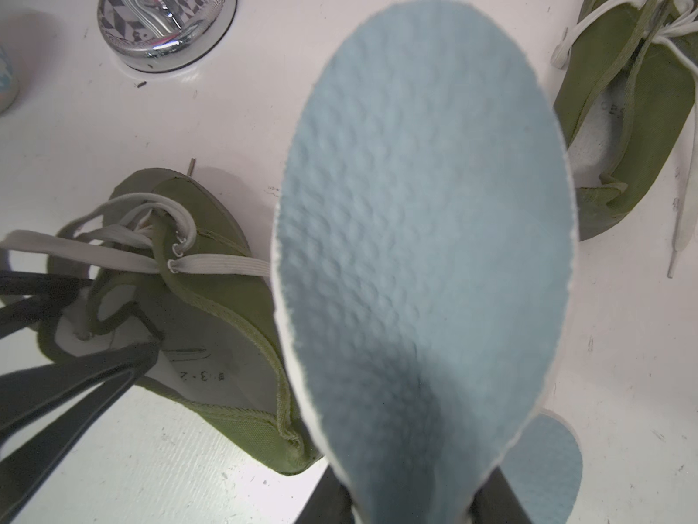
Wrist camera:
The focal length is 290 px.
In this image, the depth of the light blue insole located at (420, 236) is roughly 5.6 centimeters.
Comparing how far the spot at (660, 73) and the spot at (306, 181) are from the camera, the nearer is the spot at (306, 181).
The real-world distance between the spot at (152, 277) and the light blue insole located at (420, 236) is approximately 18.9 centimeters.
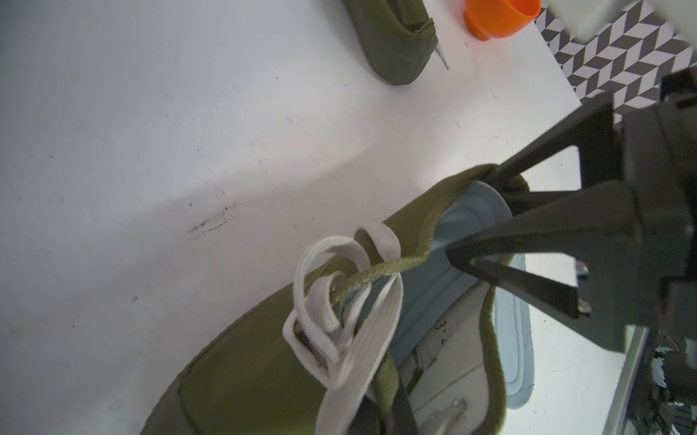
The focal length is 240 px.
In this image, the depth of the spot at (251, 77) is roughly 21.7 centimeters.
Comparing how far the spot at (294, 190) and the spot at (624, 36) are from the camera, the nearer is the spot at (294, 190).
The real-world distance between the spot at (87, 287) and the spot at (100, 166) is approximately 7.4 centimeters.
